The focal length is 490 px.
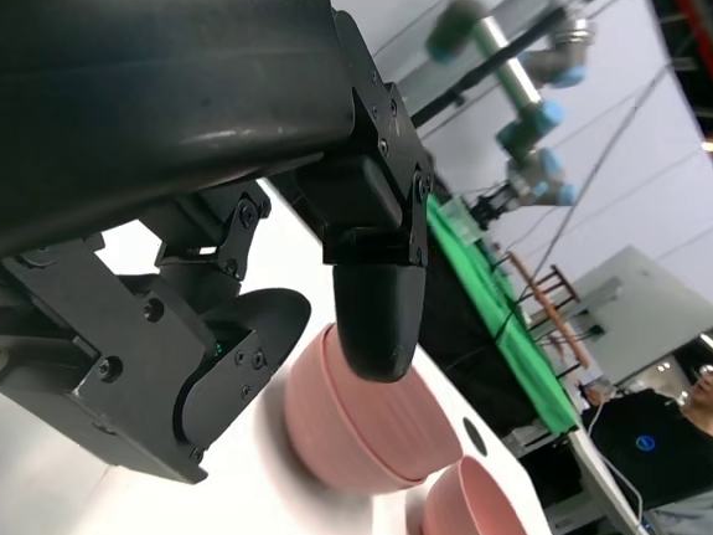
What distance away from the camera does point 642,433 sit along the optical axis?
1.556 metres

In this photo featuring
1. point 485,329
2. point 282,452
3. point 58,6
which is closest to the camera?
point 58,6

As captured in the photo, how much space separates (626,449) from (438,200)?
3.429 feet

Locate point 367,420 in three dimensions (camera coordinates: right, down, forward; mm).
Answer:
(6, 89, 285)

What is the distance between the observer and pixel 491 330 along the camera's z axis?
1.112m

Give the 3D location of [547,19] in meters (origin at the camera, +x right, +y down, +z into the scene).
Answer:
(0.417, -0.542, 1.057)

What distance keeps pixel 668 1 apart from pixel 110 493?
2789 millimetres

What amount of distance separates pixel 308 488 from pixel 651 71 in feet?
8.312

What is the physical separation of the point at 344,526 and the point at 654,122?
8.070ft

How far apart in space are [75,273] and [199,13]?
4.2cm

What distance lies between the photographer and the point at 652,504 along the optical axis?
1.427 m

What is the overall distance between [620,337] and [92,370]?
1.941 m

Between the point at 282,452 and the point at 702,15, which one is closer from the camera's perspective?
the point at 282,452

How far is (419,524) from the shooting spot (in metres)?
0.402

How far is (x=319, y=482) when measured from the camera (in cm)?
32.2

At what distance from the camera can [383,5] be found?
2.032 metres

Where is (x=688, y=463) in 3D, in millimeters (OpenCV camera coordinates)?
(995, 588, 1444)

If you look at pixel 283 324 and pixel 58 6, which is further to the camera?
pixel 283 324

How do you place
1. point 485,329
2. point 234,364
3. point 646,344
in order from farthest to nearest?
point 646,344 → point 485,329 → point 234,364

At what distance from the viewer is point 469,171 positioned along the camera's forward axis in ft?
6.870

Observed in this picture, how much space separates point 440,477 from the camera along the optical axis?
0.403 m

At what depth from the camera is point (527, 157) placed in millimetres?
1504

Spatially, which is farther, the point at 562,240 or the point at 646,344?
the point at 562,240
